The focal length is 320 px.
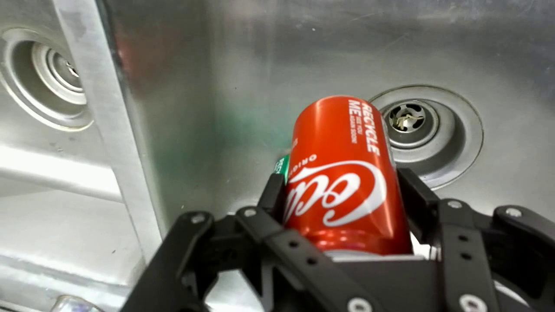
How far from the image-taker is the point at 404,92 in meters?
0.260

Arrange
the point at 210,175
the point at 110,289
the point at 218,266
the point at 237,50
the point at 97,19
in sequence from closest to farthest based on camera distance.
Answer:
the point at 218,266, the point at 97,19, the point at 237,50, the point at 210,175, the point at 110,289

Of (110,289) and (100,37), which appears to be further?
(110,289)

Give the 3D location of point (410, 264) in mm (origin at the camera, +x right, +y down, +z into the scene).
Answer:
(37, 32, 90)

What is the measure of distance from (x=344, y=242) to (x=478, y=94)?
0.200 m

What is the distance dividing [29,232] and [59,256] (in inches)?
2.03

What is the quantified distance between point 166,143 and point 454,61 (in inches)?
8.45

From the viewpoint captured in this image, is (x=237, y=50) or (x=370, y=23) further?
(x=237, y=50)

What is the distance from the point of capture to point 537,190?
0.912 feet

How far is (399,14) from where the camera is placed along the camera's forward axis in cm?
22.4

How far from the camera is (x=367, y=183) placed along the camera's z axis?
13.0cm

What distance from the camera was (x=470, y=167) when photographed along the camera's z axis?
0.943ft

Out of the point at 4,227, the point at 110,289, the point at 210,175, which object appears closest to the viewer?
the point at 210,175

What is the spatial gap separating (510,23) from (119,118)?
255 mm

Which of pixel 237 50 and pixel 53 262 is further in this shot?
pixel 53 262

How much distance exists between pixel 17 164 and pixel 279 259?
437mm

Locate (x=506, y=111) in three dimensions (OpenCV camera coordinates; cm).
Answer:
(17.8, -3.2, 24.9)

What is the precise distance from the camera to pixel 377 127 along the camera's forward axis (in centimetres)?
15.9

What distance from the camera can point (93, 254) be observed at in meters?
0.327

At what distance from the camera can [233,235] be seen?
0.367 ft

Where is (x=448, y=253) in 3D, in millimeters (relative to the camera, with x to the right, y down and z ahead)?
(45, 27, 84)

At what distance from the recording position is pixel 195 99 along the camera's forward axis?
22.5 cm

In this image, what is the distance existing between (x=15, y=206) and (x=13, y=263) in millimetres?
73
